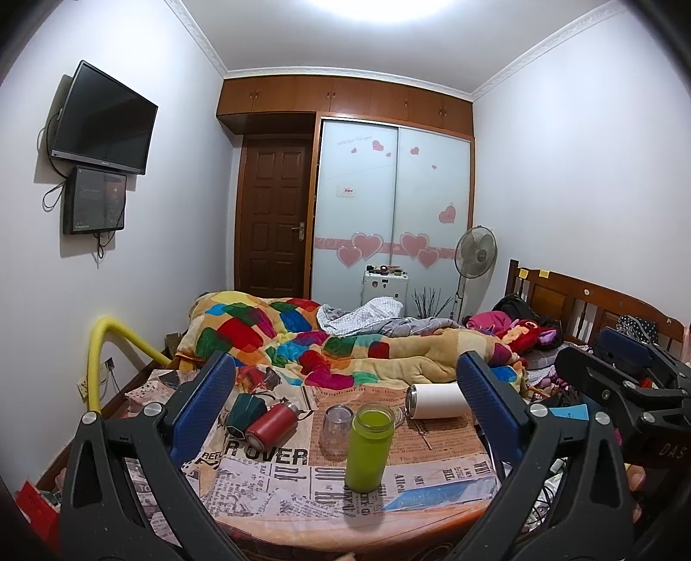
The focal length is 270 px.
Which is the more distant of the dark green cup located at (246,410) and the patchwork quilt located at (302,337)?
The patchwork quilt, by depth.
